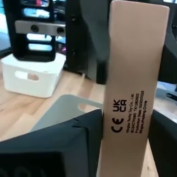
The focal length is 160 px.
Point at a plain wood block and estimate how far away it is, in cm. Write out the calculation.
Position in the image: (135, 74)
Edges: (105, 87), (154, 93)
Apparent size = √((154 − 105)² + (93 − 87)²) = 49 px
True size ≈ 3.2 cm
Distance = focal length × true size ÷ apparent size = 160 × 3.2 ÷ 49 = 10.4 cm
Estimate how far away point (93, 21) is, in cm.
10.8
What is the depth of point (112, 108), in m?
0.104
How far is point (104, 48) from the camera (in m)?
0.089
